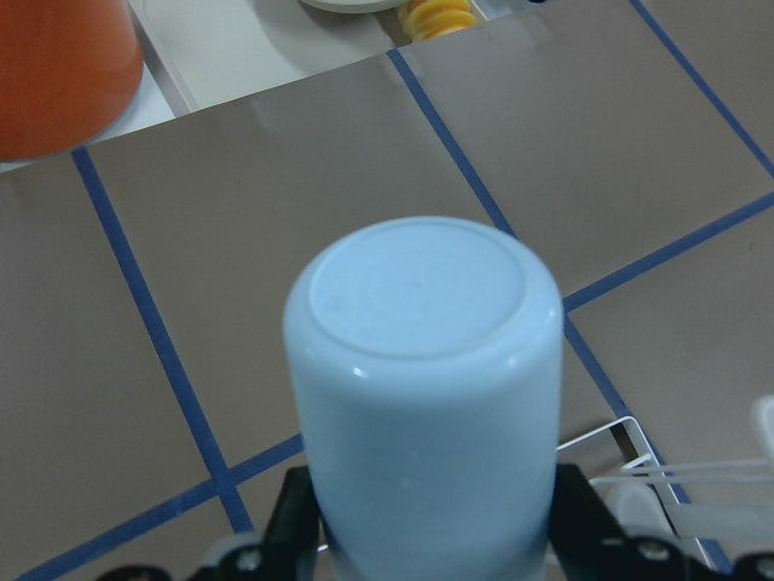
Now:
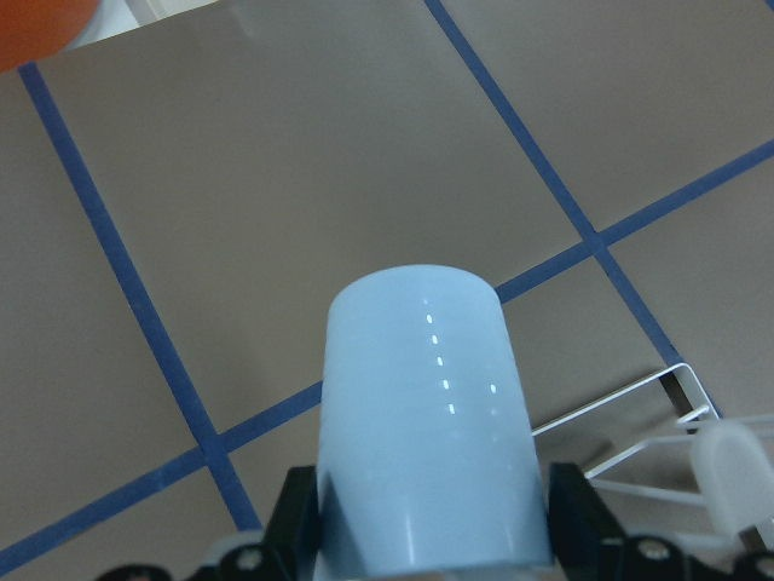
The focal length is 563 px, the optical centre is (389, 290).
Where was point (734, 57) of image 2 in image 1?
[682, 150]
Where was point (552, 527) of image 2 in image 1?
on the gripper
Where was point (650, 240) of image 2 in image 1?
[604, 308]
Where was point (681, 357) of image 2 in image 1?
[629, 411]
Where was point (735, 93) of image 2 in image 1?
[682, 181]
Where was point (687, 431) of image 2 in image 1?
[633, 475]
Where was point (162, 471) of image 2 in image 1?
[180, 499]
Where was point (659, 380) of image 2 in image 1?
[610, 430]
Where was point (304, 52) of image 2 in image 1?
[312, 142]
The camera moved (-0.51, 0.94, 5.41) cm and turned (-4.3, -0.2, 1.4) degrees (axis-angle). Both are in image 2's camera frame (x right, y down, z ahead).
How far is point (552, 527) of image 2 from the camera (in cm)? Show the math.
Same point in image 1: it moves with the camera, so can't triangulate
Estimated depth ≈ 14.6 cm
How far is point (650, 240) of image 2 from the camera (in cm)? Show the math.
Same point in image 1: (604, 308)
Lens distortion: small
Without the rotation = (604, 308) rotated by (4.3, 0.2, -1.4) degrees = (606, 260)
Parallax in x = 606 − 650 = -44 px
Pixels from centre = 606 − 389 = 217 px
Depth = (focal length × move right − pixels from centre × move ahead) / parallax = (563 × (-0.51) − 217 × 5.41) / (-44) = (-287.13 − 1173.97) / (-44) = -1461.1 / (-44) = 33.2 cm
